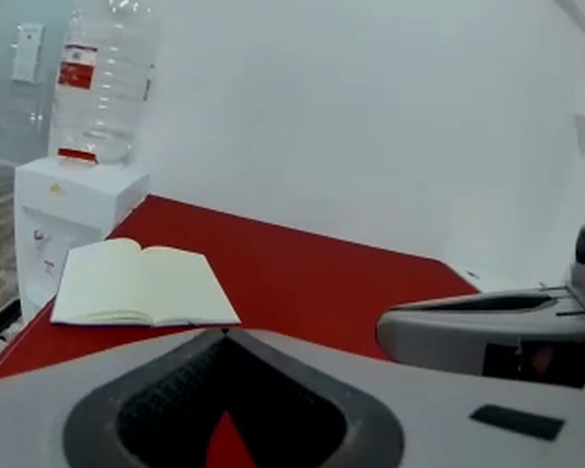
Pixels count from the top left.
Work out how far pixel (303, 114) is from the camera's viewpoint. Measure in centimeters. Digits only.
84.5
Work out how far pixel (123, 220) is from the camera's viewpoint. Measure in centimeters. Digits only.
62.6
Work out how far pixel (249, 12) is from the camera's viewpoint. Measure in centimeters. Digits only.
68.7
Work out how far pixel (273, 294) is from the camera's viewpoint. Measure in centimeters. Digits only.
58.7
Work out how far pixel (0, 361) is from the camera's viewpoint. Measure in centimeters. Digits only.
20.3
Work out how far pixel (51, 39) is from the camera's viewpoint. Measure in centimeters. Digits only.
189.5
